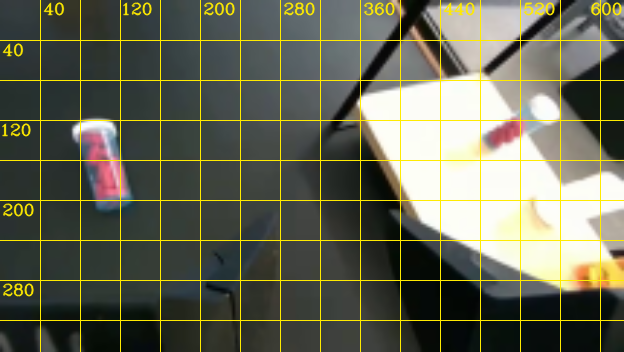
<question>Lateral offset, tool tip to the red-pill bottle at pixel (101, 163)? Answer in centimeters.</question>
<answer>16 cm to the left</answer>
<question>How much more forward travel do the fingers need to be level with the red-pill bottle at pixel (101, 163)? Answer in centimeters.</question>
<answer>11 cm</answer>
